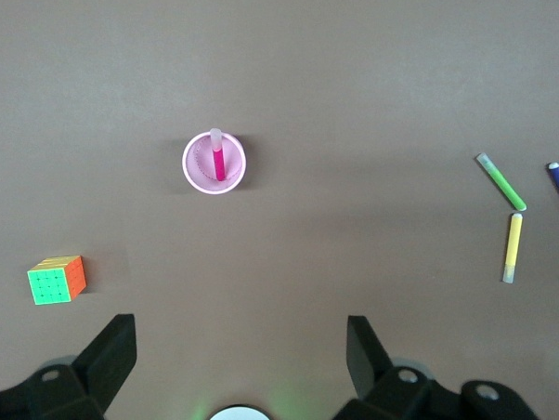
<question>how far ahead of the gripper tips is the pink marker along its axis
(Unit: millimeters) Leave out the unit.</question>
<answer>337</answer>
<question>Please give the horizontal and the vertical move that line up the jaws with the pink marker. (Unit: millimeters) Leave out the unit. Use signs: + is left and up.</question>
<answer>(+56, +126)</answer>
